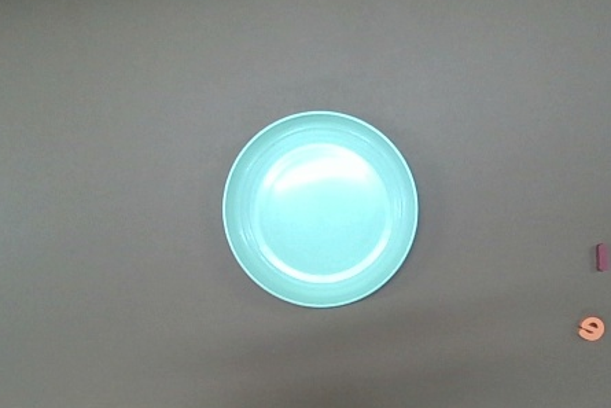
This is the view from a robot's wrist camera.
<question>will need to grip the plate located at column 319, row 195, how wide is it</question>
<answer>19.6 centimetres</answer>
